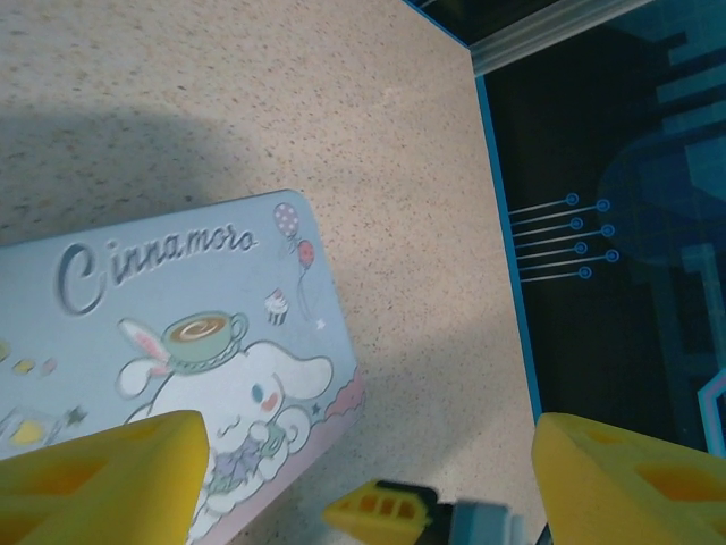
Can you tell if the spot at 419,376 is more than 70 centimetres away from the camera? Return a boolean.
False
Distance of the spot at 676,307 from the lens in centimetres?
58.6 centimetres.
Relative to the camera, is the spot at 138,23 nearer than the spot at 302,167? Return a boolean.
True
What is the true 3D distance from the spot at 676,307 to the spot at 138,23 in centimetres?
67.1 centimetres.
